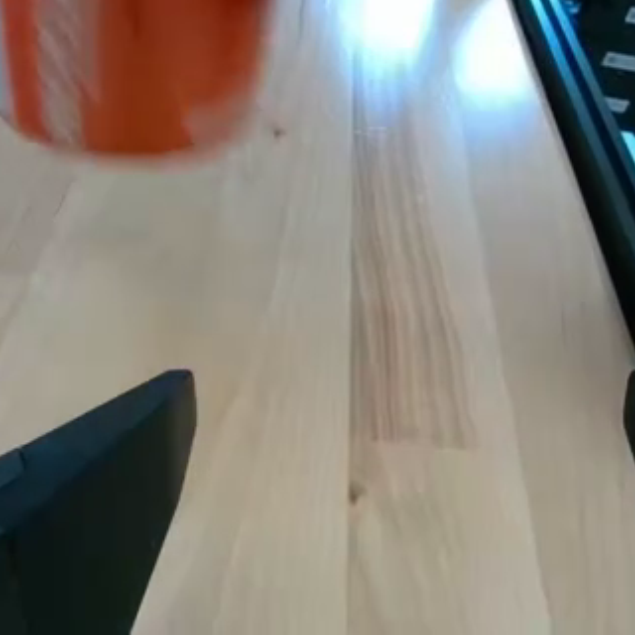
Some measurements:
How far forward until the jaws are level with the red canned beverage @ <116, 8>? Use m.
0.039

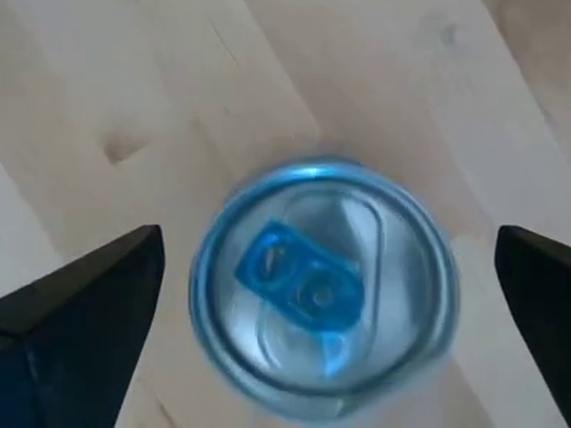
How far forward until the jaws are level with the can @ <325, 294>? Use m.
0.072

